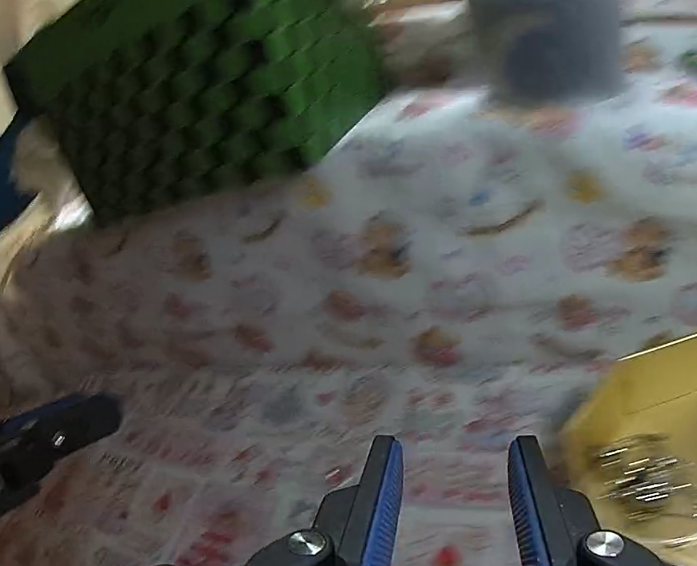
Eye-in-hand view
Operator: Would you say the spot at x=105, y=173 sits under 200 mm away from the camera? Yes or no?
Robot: no
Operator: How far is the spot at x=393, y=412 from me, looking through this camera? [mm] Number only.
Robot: 271
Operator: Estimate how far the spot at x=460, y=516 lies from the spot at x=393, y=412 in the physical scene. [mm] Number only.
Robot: 82
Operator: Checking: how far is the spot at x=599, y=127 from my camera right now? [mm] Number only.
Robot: 179
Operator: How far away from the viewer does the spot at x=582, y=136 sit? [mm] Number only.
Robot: 183
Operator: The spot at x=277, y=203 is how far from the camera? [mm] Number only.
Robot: 263
